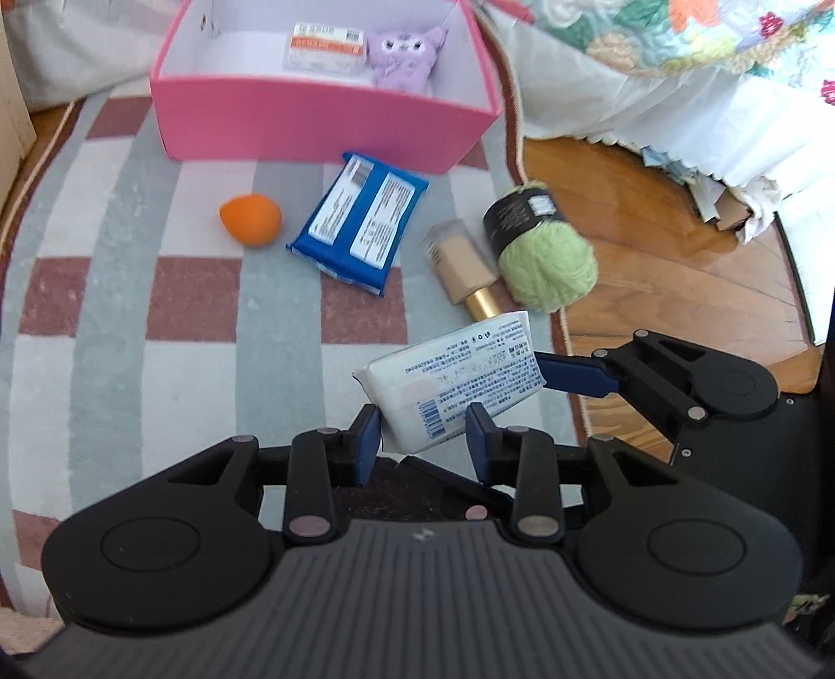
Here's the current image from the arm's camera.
Prompt: What is the Euclidean distance between the gold cap at x=484, y=304 and the white-and-orange pack at x=324, y=47 (meters)?
Response: 0.32

Prompt: Say the depth of the white-and-orange pack at x=324, y=47. I need it in meters.
Response: 0.33

Prompt: Tell me how far it is between the orange sponge egg at x=250, y=220 and the white tissue pack at x=460, y=378. I need it in meters.
Response: 0.21

Prompt: What's the actual width across the blue wipes pack at x=360, y=222 (meters)?
Response: 0.08

Prompt: Is the rug at x=130, y=313 or the gold cap at x=484, y=304 the nearer one?
Response: rug

Prompt: What's the length of the vector from the pink box at x=324, y=122 to the purple plush toy at x=402, y=53 (meters)?
Response: 0.17

Prompt: What's the depth to the green yarn ball at x=543, y=256 (meters)?
Response: 0.32

